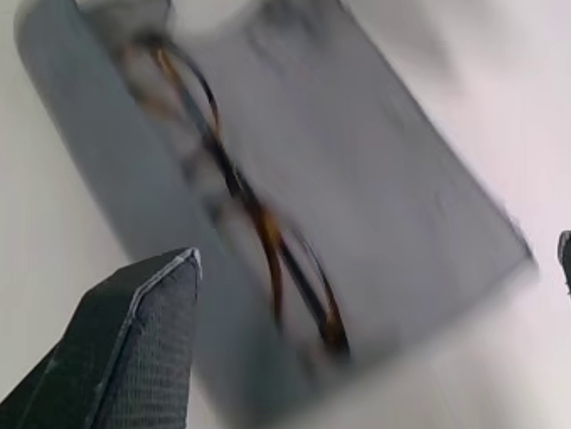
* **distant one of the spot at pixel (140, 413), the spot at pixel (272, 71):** the spot at pixel (272, 71)
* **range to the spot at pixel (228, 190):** 22.5 cm
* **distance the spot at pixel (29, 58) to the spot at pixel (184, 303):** 15.4 cm
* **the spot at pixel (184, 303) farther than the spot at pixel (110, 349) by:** 2.4 cm
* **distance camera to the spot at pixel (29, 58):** 21.8 cm
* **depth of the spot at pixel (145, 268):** 9.0 cm
